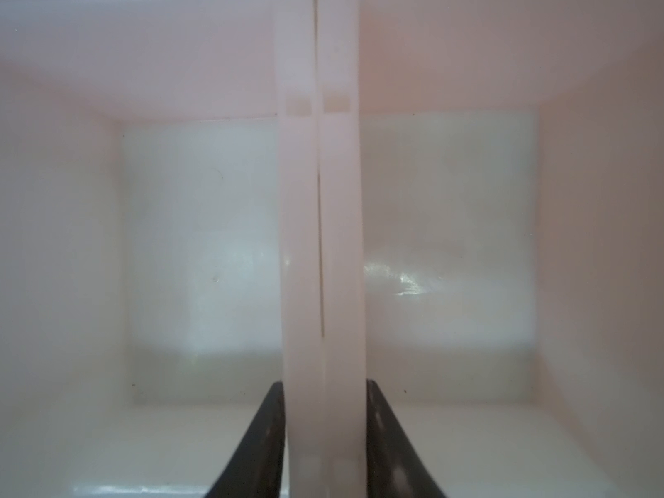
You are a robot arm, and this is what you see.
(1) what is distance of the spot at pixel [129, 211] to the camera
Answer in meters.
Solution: The depth is 0.151 m.
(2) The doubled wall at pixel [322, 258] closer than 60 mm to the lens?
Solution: no
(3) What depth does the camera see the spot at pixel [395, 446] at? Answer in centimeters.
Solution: I'd say 6.6 cm.
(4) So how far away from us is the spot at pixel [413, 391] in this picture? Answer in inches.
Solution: The depth is 6.2 in.
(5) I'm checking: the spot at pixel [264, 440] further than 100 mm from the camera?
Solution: no
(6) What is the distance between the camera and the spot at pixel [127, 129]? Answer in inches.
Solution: Its depth is about 5.8 in.
